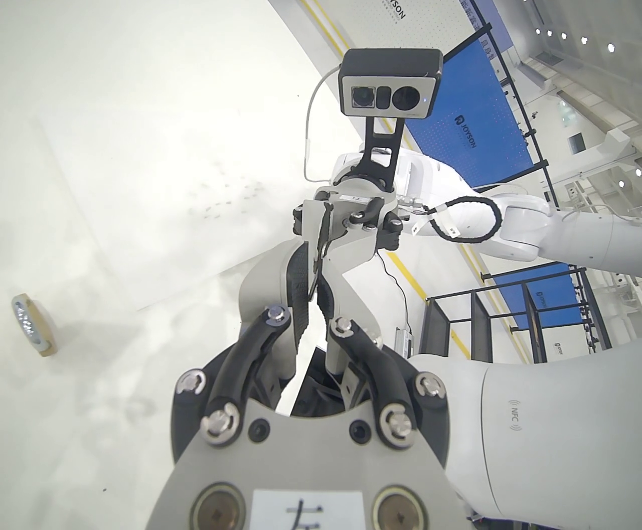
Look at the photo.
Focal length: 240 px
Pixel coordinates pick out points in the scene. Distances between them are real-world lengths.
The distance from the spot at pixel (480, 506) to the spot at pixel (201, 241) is 0.507 meters.
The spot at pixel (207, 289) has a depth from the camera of 0.264 meters.
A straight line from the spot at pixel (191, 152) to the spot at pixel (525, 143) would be 3.316 meters long.
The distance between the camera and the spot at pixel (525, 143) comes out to 2.327 meters.
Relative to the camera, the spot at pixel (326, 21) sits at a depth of 2.254 meters.
